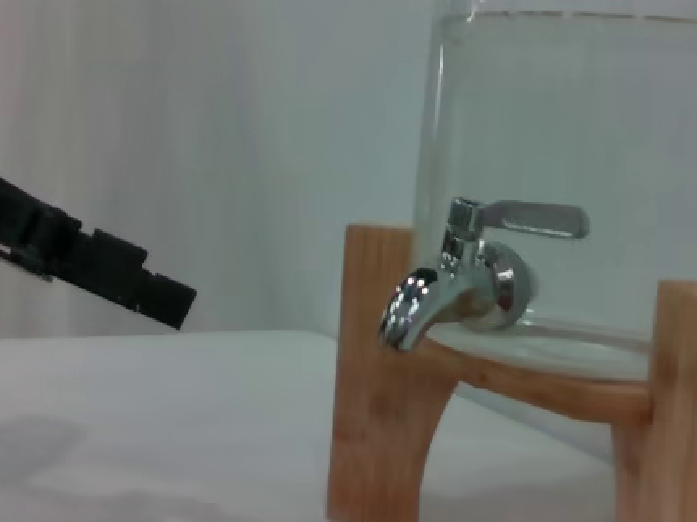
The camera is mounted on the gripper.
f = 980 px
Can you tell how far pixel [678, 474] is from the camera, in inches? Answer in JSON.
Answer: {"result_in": 13.0}
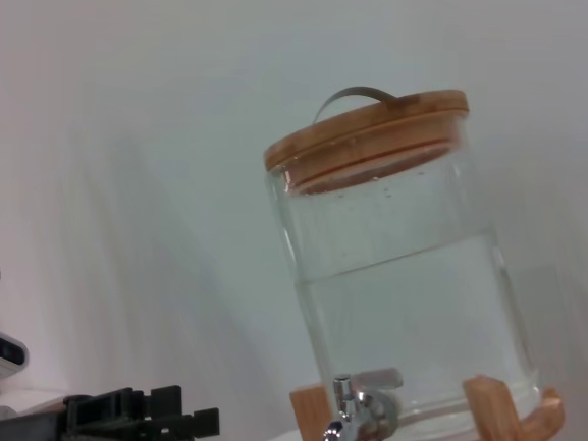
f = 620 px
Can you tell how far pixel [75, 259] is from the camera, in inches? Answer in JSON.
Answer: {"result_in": 45.8}
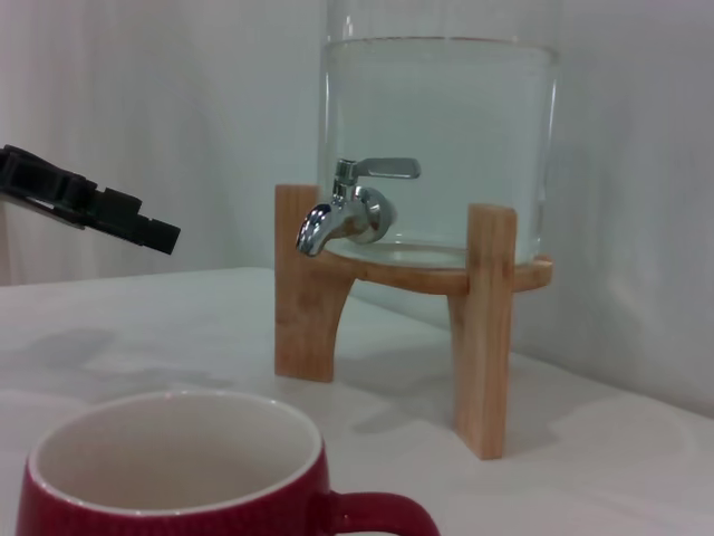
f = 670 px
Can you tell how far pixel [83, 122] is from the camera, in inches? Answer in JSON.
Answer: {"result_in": 41.9}
